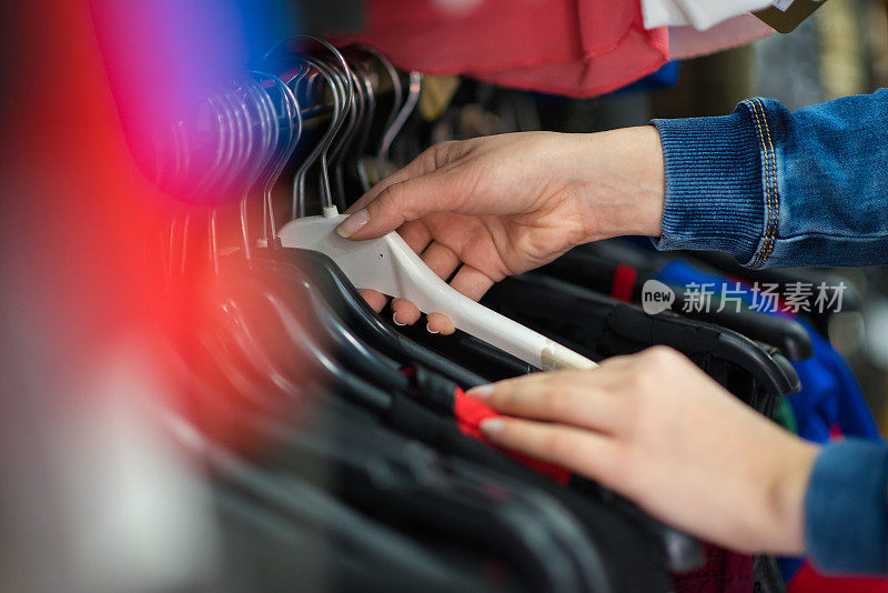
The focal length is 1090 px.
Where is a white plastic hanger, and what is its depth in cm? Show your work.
Pixel: (423, 289)
Endpoints: (290, 222), (592, 367)
Apparent size = √((592 - 290)² + (367 - 222)²) = 335 px
Real size ≈ 22.0 cm
Depth = focal length · real size / apparent size = 1090 · 22.0 / 335 = 71.6 cm
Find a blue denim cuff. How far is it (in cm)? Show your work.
Pixel: (713, 184)
Endpoints: (707, 118), (717, 250)
Apparent size = √((717 - 707)² + (250 - 118)²) = 132 px
Real size ≈ 9.4 cm
Depth = focal length · real size / apparent size = 1090 · 9.4 / 132 = 77.6 cm
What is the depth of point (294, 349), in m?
0.618
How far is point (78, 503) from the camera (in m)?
0.519
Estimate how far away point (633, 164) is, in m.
0.781
